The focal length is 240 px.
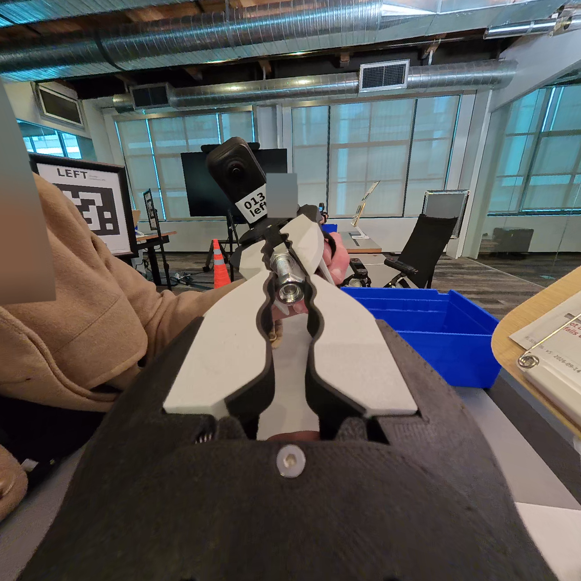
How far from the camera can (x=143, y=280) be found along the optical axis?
0.399 m

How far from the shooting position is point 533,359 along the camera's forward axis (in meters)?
0.171

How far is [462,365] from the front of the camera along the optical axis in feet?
1.241

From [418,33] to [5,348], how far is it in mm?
4031

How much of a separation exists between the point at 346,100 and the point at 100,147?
4758 millimetres

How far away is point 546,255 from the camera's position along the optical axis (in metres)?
4.510

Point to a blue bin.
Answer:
[424,330]

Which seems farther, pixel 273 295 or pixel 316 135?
pixel 316 135

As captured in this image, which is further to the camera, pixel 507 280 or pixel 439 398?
pixel 507 280

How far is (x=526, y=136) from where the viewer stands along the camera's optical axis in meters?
4.164

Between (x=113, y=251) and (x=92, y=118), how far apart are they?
18.809 feet

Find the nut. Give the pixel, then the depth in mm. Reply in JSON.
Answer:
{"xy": [290, 294], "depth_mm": 137}

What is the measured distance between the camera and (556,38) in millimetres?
2879

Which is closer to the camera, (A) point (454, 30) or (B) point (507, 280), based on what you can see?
(A) point (454, 30)

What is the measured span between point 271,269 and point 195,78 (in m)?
5.404

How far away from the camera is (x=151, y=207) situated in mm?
1997

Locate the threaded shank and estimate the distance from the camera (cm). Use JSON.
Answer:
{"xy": [280, 261], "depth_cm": 15.7}

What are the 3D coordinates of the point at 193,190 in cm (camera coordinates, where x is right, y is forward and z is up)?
(-156.8, 395.4, 162.7)

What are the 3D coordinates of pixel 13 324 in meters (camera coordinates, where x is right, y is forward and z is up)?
(-0.238, 0.210, -0.029)

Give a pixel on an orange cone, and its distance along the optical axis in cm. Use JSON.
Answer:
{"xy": [220, 267], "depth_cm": 287.5}

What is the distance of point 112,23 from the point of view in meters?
2.866
